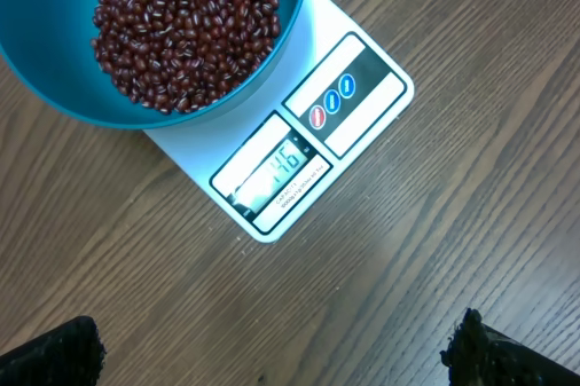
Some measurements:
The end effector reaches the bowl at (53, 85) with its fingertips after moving 0.122 m to the left, 0.044 m up and 0.134 m forward.
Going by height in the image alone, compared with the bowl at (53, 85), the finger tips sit lower.
